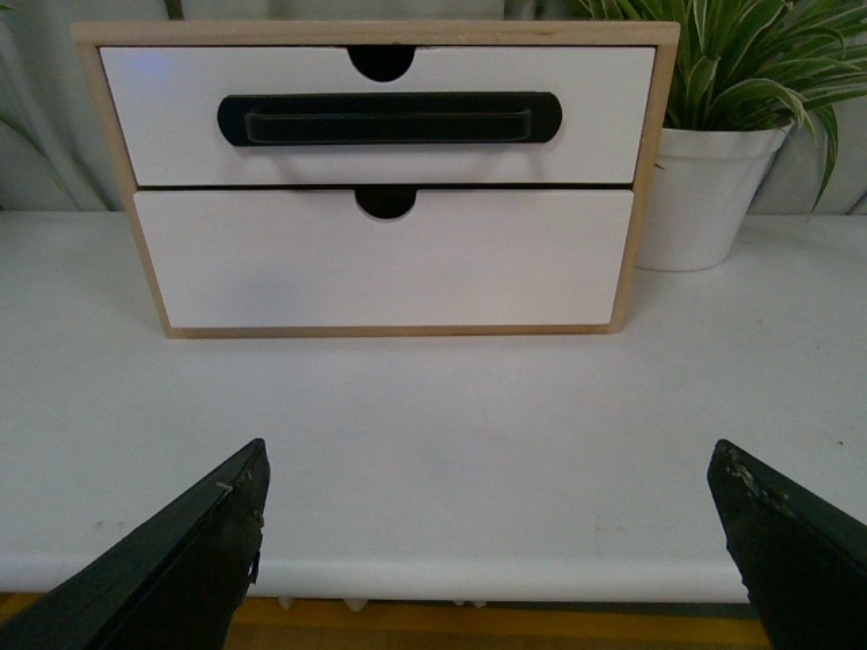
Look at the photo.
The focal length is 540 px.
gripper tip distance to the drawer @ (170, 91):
311 millimetres
